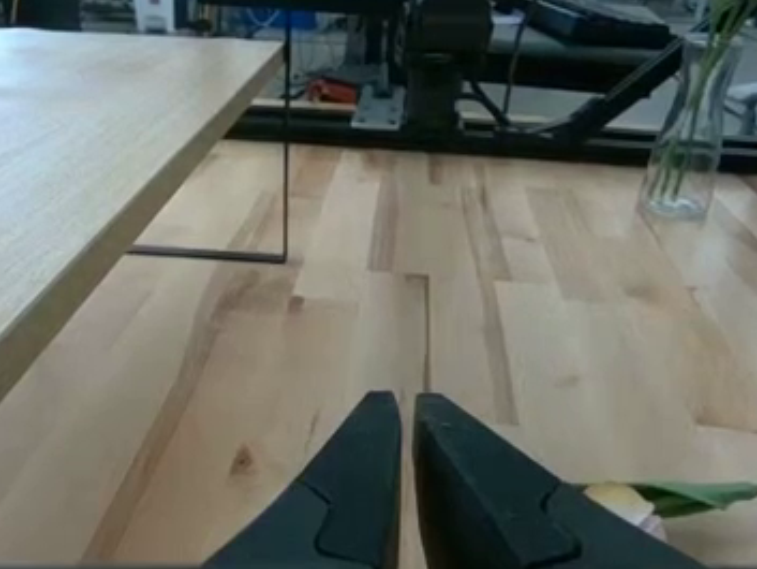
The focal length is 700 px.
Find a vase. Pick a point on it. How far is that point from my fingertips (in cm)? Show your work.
Where the fingertips would meet: pixel (409, 422), depth ≈ 11.0 cm
Vase: pixel (685, 157), depth ≈ 56.9 cm
Forward = object depth - fingertip depth = 56.9 - 11.0 = 45.9 cm
Right of the fingertips ≈ 27.0 cm
Down from the fingertips ≈ -13.6 cm
Total distance = √(forward² + right² + down²) = √(45.9² + 27.0² + (-13.6)²) = 55.0 cm
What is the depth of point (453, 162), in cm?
66.6
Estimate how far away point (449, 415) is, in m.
0.093
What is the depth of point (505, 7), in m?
0.981
